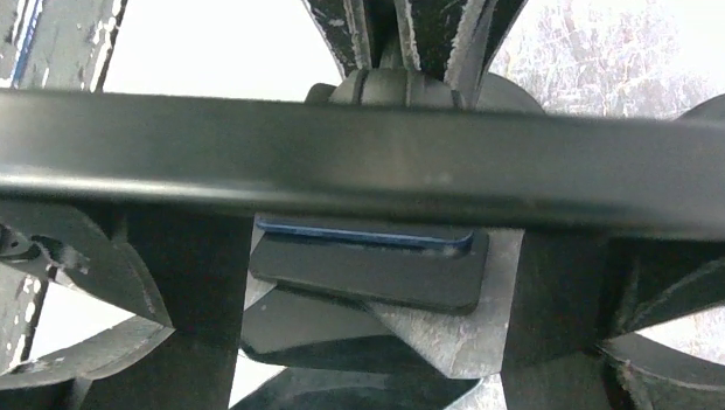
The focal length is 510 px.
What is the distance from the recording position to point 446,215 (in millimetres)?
40

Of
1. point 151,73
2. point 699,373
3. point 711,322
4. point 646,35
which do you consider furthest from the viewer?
point 151,73

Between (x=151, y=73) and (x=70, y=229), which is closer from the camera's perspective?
(x=70, y=229)

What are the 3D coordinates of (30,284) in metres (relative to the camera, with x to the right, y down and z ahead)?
(-0.214, 0.051, 0.327)

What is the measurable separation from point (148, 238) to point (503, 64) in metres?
0.261

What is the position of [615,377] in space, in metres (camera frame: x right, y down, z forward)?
(0.037, 0.025, 0.072)

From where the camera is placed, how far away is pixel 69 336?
0.317 meters

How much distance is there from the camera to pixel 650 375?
0.065 metres

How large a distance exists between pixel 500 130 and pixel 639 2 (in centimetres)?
29.4

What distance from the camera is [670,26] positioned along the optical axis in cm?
27.1

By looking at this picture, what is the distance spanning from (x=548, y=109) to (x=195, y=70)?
21.6 centimetres

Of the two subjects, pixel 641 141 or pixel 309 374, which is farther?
pixel 309 374

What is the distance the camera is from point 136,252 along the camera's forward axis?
0.064m

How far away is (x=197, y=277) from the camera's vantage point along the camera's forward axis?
0.085m

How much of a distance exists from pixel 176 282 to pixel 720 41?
305 mm

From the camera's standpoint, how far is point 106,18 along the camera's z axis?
0.340m

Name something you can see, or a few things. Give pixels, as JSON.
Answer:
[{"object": "blue-edged phone", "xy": [367, 237]}]

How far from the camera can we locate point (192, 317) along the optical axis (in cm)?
9.6
